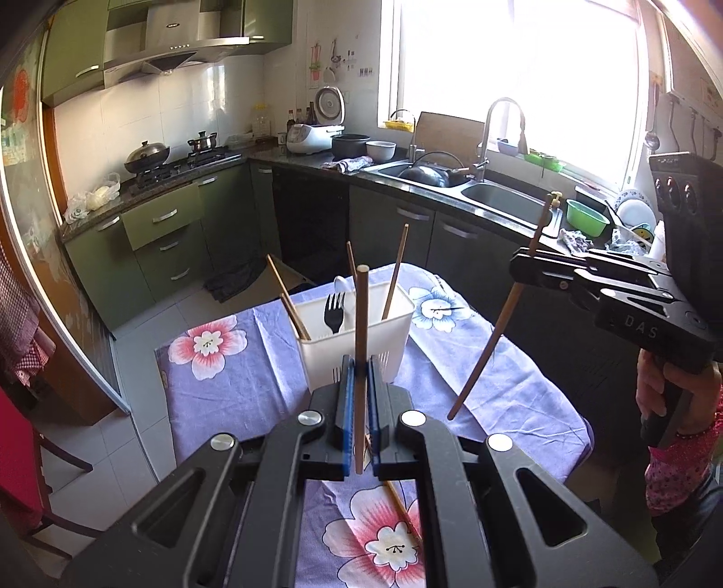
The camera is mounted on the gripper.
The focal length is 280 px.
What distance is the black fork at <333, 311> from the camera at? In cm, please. 34.9 cm.
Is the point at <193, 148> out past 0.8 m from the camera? Yep.
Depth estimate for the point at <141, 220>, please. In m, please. 1.082 m.
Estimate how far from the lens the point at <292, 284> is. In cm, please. 178.2 cm.
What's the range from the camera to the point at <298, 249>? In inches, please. 63.4 in.
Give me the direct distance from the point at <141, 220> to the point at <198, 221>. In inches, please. 16.1 in.
